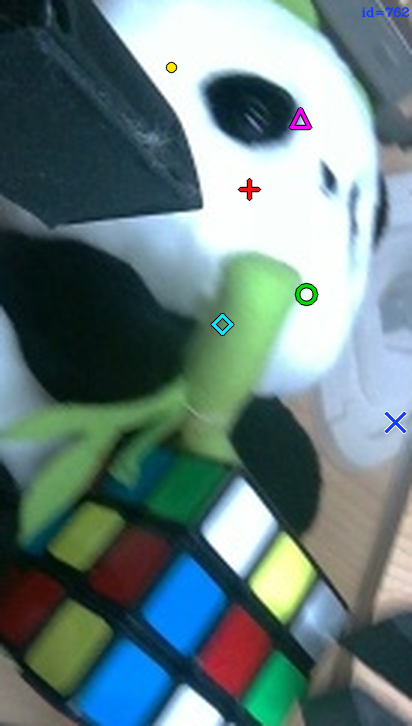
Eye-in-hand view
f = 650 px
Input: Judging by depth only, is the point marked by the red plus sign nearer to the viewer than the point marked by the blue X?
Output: yes
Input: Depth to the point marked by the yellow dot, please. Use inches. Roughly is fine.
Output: about 7 inches
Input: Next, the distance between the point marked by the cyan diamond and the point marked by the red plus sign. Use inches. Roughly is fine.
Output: about 2 inches
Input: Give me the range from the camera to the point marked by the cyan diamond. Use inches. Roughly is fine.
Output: about 6 inches
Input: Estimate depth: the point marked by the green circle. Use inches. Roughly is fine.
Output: about 7 inches
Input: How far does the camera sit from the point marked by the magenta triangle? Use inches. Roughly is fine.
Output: about 7 inches
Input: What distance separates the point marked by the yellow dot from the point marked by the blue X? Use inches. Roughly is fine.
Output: about 5 inches
